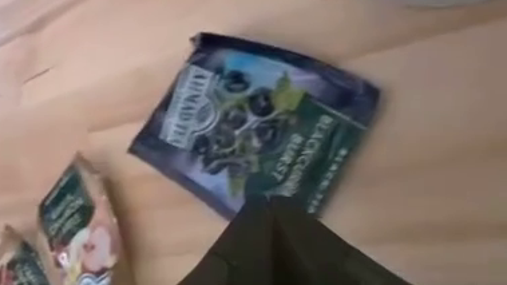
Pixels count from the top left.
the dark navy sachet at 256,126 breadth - 0.063 metres.
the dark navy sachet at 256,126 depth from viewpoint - 0.148 metres.
